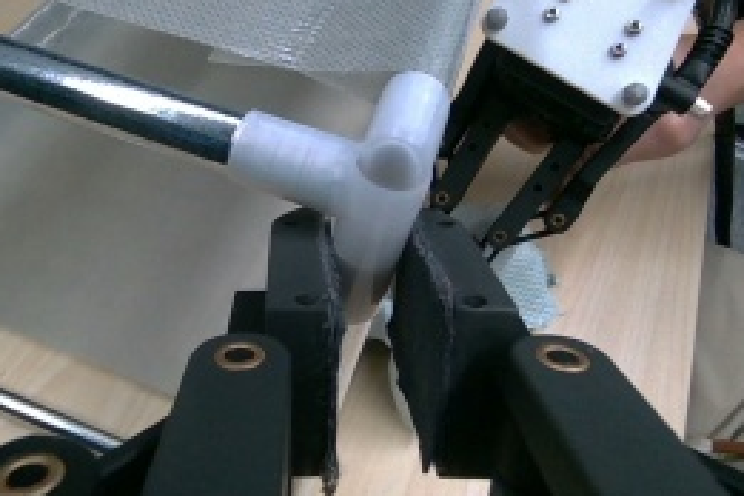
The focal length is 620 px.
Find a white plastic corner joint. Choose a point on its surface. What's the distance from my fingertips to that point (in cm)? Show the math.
Where the fingertips would meet: at (360, 258), depth ~ 11.4 cm
White plastic corner joint: at (360, 181), depth ~ 9.1 cm
Ahead = object depth - fingertip depth = 9.1 - 11.4 = -2.3 cm
Right of the fingertips ~ -0.2 cm
Down from the fingertips ~ -1.3 cm
Distance = sqrt(ahead**2 + right**2 + down**2) = sqrt((-2.3)**2 + (-0.2)**2 + (-1.3)**2) = 2.6 cm
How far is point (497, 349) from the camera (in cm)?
7.5
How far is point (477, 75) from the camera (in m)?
0.239
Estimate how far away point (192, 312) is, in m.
0.296
